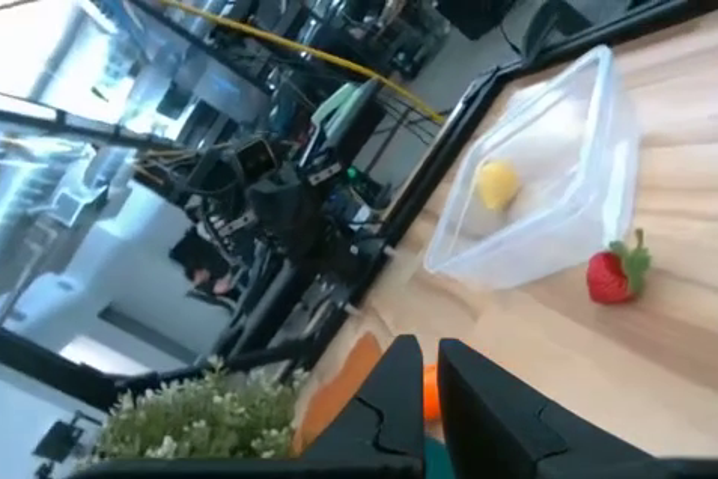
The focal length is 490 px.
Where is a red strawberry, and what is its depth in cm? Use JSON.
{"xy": [617, 270], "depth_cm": 29.3}
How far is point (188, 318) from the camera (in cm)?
438.1
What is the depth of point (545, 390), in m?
0.318
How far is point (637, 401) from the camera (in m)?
0.257
